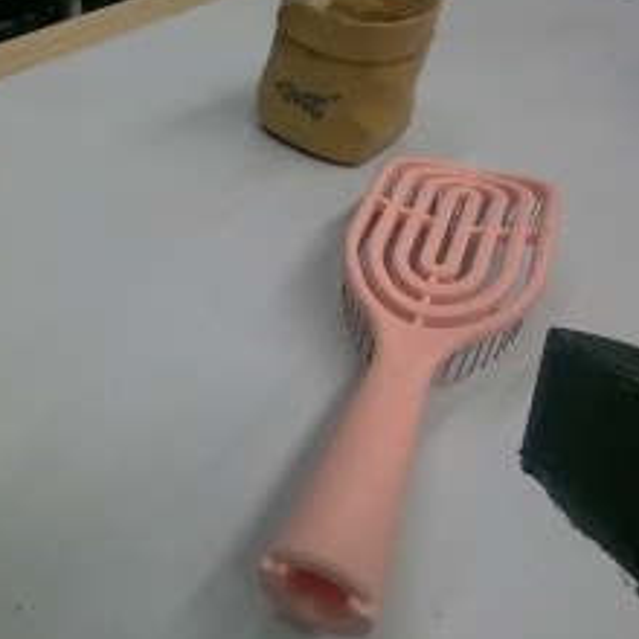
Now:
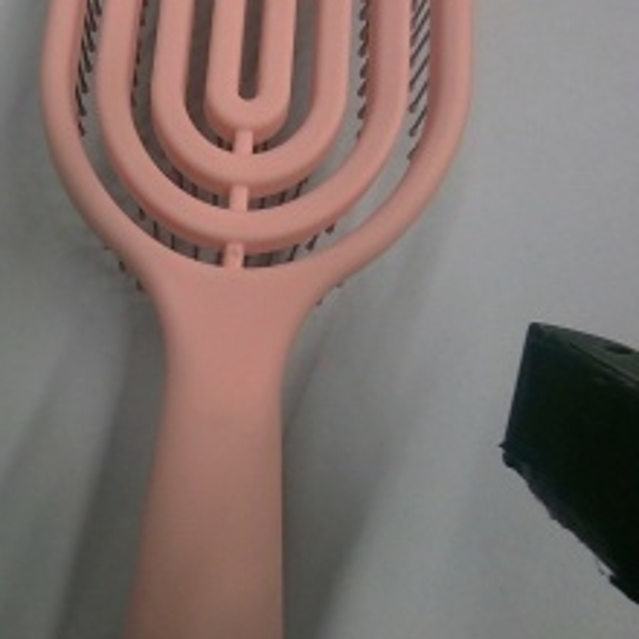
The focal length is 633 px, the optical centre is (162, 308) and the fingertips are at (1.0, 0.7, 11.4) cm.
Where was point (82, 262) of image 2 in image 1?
[329, 334]
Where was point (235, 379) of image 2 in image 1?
[407, 369]
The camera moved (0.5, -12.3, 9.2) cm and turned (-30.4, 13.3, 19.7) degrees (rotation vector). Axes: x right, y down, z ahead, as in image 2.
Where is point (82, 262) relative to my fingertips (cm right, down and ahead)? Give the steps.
Same point in image 1: (329, 334)
Lens distortion: small
Corrected for the turn = (329, 334) rotated by (30.4, -13.3, -19.7) degrees = (126, -60)
Disparity in y = -60 - 262 = -322 px
Pixels from centre = -60 - 308 = -368 px
Depth = (focal length · move down - pixels from centre · move ahead) / disparity = (633 · (-12.3) - (-368) · 9.2) / (-322) = (-7785.9 - (-3385.6)) / (-322) = -4400.3 / (-322) = 13.7 cm
Right of the camera = (x - centre x) · depth / focal length = (82 - 162) · 13.7 / 633 = -1.7 cm
Down from the camera = (y - centre y) · depth / focal length = (262 - 308) · 13.7 / 633 = -1.0 cm
Offset = (right, down, depth) - fingertips = (-1.7, -1.0, 13.7) - (1.0, 0.7, 11.4) = (-2.7, -1.7, 2.3) cm
Would closing now pinch that exact spot? no
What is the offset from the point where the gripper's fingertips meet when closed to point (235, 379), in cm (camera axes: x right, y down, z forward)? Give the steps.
Same point in image 1: (407, 369)
Lens distortion: small
Corrected for the turn = (407, 369) rotated by (30.4, -13.3, -19.7) degrees = (214, -43)
Disparity in y = -43 - 379 = -422 px
Pixels from centre = -43 - 308 = -351 px
Depth = (focal length · move down - pixels from centre · move ahead) / disparity = (633 · (-12.3) - (-351) · 9.2) / (-422) = (-7785.9 - (-3229.2)) / (-422) = -4556.7 / (-422) = 10.8 cm
Right of the camera = (x - centre x) · depth / focal length = (235 - 162) · 10.8 / 633 = 1.2 cm
Down from the camera = (y - centre y) · depth / focal length = (379 - 308) · 10.8 / 633 = 1.2 cm
Offset = (right, down, depth) - fingertips = (1.2, 1.2, 10.8) - (1.0, 0.7, 11.4) = (0.2, 0.5, -0.6) cm
Would closing now pinch that exact spot? yes
